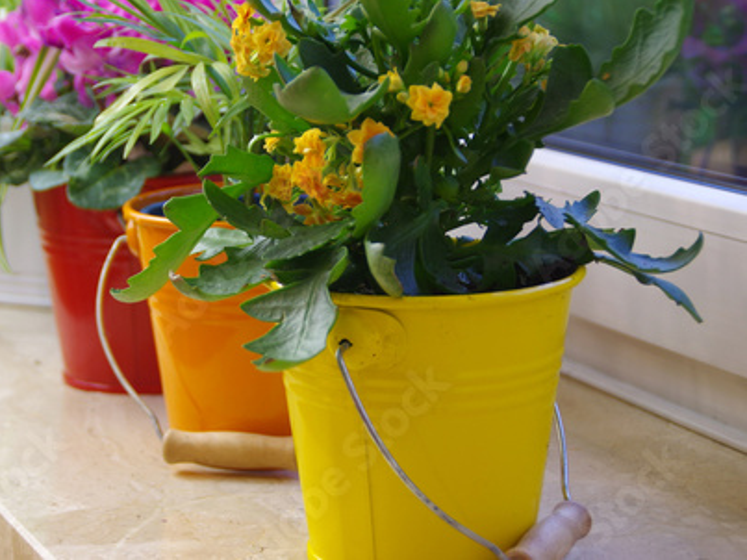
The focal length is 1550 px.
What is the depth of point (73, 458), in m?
0.877
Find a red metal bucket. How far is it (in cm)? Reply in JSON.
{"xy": [78, 293], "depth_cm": 96.2}
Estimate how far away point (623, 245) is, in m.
0.692
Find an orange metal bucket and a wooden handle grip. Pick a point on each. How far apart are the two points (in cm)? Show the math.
Orange metal bucket: at (204, 345), depth ≈ 84.2 cm
Wooden handle grip: at (230, 451), depth ≈ 83.4 cm
Offset across the image ≈ 5.8 cm
Depth offset = 84.2 - 83.4 = 0.8 cm
Total distance = √(offset across the image² + depth offset²) = √(5.8² + 0.8²) = 5.9 cm
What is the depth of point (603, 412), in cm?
90.8
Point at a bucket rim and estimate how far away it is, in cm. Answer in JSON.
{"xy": [460, 299], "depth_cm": 66.8}
